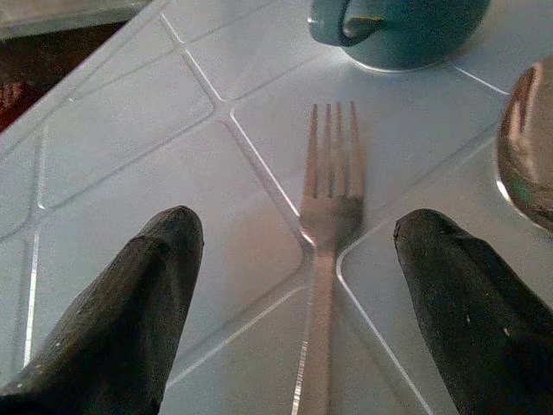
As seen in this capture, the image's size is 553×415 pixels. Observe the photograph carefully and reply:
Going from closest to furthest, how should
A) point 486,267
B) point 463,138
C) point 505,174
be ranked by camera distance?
point 486,267 < point 505,174 < point 463,138

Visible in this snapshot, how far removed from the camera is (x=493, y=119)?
0.140 m

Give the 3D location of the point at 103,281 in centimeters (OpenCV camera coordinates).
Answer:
(-3.2, 1.5, 6.5)

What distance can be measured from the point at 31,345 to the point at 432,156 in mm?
159

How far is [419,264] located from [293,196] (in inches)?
2.30

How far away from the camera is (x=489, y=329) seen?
2.43 inches

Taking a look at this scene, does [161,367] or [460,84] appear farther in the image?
[460,84]

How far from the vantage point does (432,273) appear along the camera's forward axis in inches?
3.25

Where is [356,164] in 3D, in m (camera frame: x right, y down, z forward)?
(0.033, -0.015, 0.140)

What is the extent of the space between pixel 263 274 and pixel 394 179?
0.061 metres

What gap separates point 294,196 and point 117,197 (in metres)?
0.082

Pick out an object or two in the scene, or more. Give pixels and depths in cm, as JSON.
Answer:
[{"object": "metal fork", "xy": [328, 199], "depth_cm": 13.2}]

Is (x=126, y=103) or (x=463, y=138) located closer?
(x=463, y=138)

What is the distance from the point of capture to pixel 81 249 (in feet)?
0.467

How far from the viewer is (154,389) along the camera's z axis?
0.070 m

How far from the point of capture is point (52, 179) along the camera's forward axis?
178mm

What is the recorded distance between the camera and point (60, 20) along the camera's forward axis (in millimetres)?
422

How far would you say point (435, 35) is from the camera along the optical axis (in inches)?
6.00
